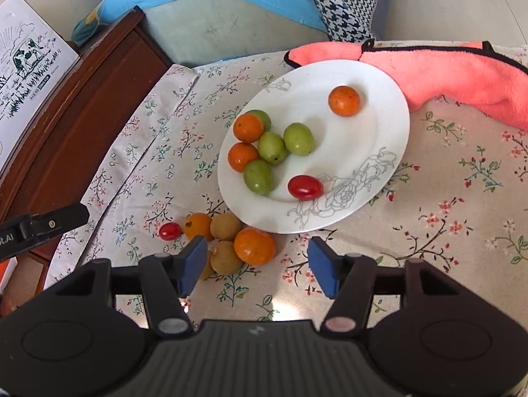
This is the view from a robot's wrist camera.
Where is the round white ceramic plate seen at column 358, row 151 relative to the small orange seen at column 255, row 245 in the image, left or right?
right
I need to know whether the small orange seen at column 255, row 245 is narrow enough for fingers that open to 3 inches. Is it?
yes
Which way, up or down in the image, would the pink towel seen at column 469, row 74 have to slide to end up at the round white ceramic plate seen at column 358, row 151?
down
To get the pink towel seen at column 469, row 74 over to the cherry tomato seen at column 305, row 188, would it have to go right or left in the image?
left
Please state whether the small orange seen at column 255, row 245 is down or up from the round white ceramic plate seen at column 358, row 151 in the image frame.
down
